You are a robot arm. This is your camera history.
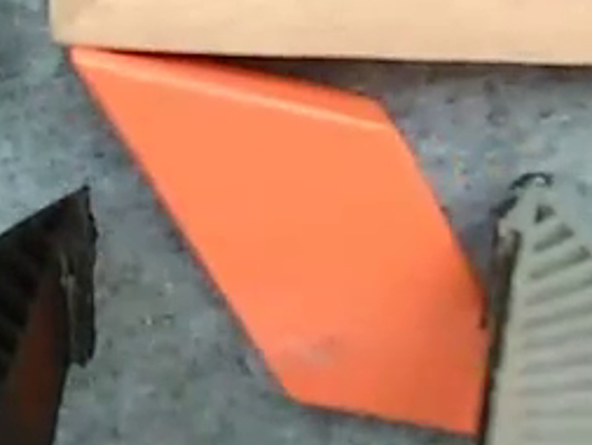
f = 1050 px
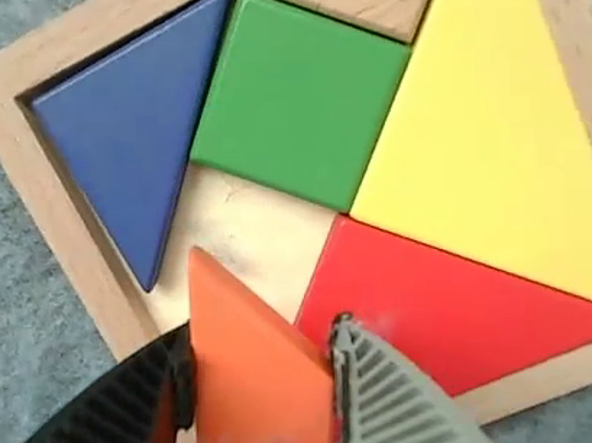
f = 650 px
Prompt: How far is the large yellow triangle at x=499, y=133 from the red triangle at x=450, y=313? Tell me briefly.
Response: Somewhere around 1.5 inches.

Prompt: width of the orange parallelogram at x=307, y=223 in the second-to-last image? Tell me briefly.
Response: Somewhere near 1.0 inches.

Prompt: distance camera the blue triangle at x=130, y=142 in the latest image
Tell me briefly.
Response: About 5.4 inches.

